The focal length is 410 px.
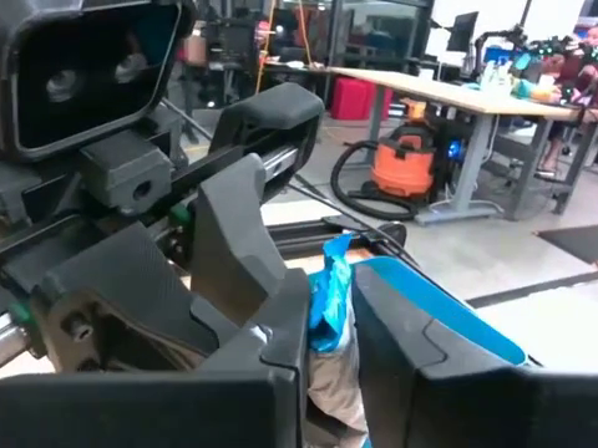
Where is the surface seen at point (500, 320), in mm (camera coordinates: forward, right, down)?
(1867, 928, 446)

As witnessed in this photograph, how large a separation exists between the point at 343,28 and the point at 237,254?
184.50 inches

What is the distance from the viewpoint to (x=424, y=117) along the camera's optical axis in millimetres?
3140

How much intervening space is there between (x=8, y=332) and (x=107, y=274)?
3.4 centimetres

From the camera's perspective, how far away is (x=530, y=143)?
9.696 ft

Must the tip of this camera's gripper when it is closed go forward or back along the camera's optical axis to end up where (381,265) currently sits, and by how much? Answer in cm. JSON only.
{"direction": "forward", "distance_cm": 36.4}

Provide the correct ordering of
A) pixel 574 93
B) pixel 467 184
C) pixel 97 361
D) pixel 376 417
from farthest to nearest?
pixel 574 93, pixel 467 184, pixel 97 361, pixel 376 417

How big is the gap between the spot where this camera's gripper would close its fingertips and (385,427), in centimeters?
3.9

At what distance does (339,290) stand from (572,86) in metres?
3.916

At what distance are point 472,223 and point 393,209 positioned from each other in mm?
560

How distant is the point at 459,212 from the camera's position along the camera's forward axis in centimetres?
289.5

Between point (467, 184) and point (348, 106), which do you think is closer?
point (467, 184)

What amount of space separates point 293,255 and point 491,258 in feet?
7.083

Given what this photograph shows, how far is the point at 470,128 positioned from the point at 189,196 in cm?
309.7

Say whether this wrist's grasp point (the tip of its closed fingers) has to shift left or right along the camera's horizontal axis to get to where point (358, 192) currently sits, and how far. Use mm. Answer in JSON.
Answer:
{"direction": "right", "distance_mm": 431}

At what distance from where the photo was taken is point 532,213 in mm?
3107

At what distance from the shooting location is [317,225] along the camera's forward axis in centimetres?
63.5

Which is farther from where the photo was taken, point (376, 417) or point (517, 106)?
point (517, 106)

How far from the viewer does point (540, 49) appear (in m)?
3.100

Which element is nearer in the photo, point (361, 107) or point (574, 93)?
point (574, 93)

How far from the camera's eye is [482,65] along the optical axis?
3361mm

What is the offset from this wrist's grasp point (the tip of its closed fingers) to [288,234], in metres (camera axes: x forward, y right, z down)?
(0.499, -0.026, -0.003)

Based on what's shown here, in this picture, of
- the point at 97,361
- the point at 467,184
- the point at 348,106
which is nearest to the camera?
the point at 97,361

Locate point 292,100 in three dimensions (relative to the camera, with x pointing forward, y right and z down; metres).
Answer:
(0.166, -0.003, -0.051)

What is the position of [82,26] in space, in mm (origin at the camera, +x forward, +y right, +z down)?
(93, -50, -46)

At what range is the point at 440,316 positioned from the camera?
41.9cm

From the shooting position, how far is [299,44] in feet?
13.655
